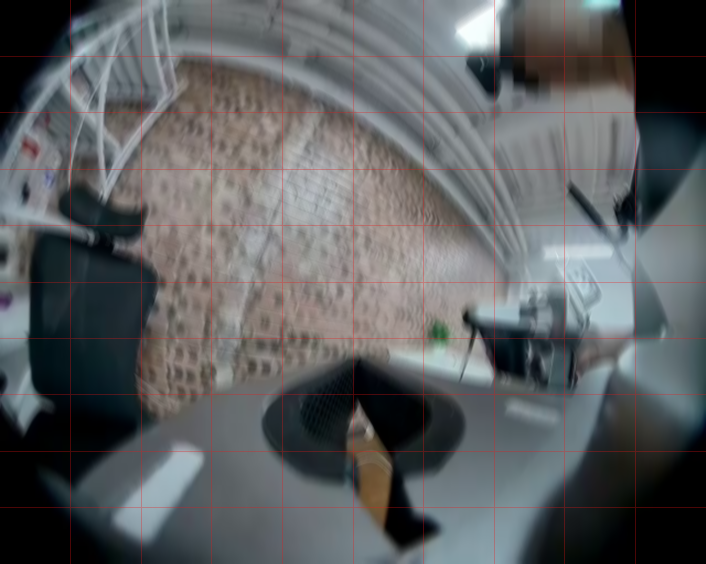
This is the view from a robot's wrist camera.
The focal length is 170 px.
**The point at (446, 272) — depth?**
about 60.3 inches

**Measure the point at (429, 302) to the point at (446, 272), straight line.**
about 15.1 inches

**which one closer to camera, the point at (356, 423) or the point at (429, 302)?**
the point at (356, 423)

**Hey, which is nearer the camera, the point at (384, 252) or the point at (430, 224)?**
the point at (384, 252)

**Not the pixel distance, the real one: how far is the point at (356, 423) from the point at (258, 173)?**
about 69.1 inches

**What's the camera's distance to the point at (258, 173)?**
about 27.2 inches

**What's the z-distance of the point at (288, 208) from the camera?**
about 30.8 inches

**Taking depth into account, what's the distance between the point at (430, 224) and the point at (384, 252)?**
about 24.9 inches

